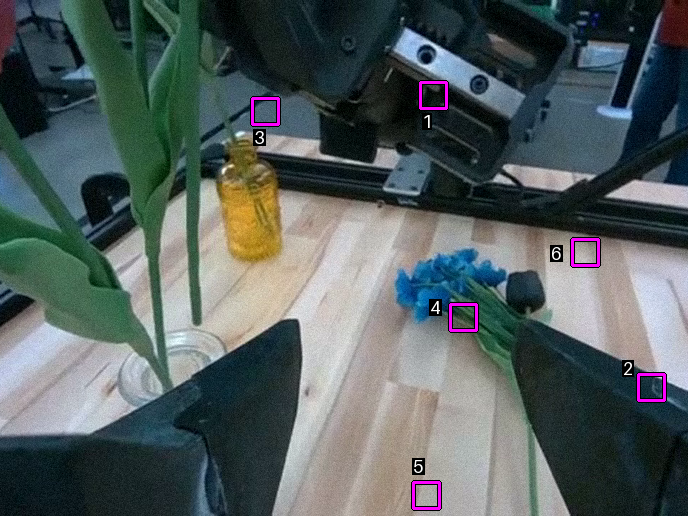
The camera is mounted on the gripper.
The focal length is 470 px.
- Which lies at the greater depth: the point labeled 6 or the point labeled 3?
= point labeled 3
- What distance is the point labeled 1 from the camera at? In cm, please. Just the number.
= 16.8
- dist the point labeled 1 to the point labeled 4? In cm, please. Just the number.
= 29.8
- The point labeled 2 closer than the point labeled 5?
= Yes
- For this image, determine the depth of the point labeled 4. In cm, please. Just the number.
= 43.1
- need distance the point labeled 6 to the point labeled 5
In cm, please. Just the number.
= 36.7
